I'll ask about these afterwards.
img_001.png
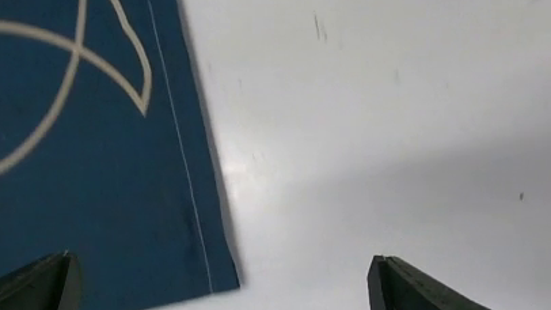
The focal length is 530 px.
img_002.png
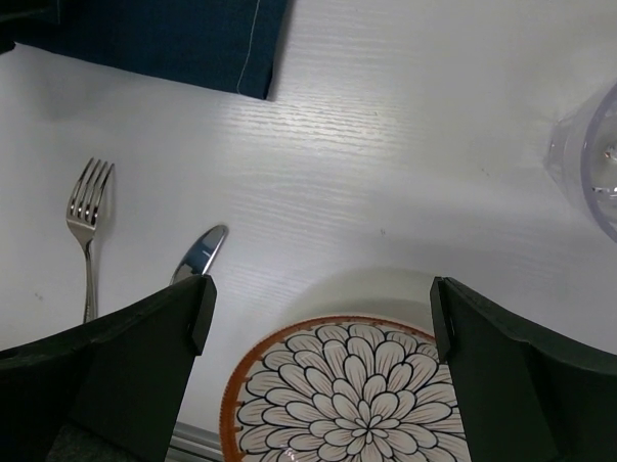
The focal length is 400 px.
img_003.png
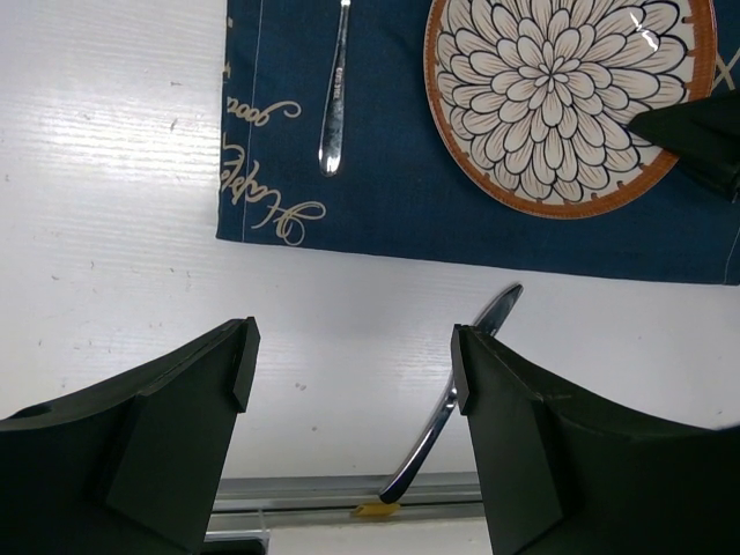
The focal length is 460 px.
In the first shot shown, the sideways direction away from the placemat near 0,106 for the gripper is right.
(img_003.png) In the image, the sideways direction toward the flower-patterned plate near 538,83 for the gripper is right.
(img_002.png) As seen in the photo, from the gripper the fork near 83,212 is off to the left.
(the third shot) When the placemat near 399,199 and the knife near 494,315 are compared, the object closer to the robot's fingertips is the placemat.
